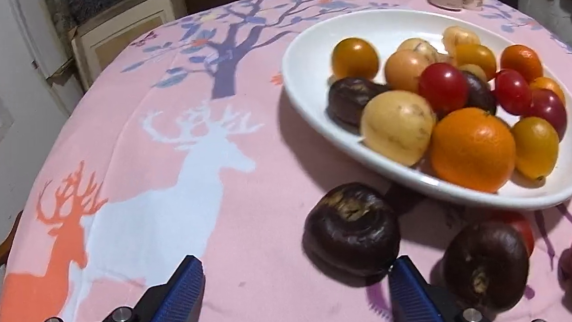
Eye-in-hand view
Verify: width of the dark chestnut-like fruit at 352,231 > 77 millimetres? no
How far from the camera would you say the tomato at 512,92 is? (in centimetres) I'd say 12.5 centimetres.
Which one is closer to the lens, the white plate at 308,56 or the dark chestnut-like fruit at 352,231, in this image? Pretty sure it's the dark chestnut-like fruit.
